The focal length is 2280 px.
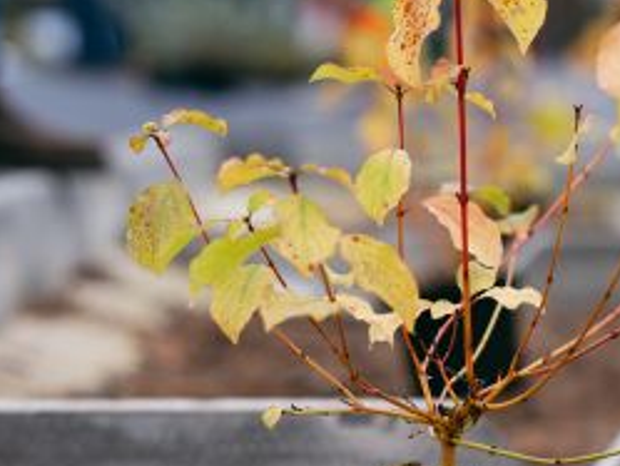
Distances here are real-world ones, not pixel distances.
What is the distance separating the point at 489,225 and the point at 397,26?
31cm

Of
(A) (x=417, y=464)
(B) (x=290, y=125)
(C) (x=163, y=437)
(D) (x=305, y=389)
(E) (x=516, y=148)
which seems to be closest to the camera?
(A) (x=417, y=464)

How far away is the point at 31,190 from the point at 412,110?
3.67m

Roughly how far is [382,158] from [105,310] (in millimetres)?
3668

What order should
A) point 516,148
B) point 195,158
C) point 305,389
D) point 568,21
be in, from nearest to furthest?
1. point 305,389
2. point 516,148
3. point 195,158
4. point 568,21

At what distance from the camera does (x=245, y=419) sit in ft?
13.0

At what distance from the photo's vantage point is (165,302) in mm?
7045

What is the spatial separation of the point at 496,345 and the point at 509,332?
0.05 metres

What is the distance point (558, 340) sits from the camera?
7066 millimetres

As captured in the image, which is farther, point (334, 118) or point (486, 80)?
point (334, 118)

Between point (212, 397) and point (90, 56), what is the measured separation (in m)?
18.4

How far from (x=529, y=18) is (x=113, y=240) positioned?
191 inches

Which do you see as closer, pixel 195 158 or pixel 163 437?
pixel 163 437

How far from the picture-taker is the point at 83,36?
22847mm

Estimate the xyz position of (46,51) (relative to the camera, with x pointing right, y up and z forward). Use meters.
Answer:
(-3.88, 2.68, 33.99)

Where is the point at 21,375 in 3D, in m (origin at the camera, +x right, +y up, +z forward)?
(-0.64, -0.31, 5.07)

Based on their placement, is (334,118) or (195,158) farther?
(334,118)

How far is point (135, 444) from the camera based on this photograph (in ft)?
13.1

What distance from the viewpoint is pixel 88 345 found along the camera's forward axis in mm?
5760

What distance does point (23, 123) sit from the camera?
6.53m

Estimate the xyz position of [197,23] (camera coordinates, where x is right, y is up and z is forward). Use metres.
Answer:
(-1.03, 1.94, 21.23)

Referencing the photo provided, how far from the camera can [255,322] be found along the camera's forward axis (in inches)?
257

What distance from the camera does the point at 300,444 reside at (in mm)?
3938
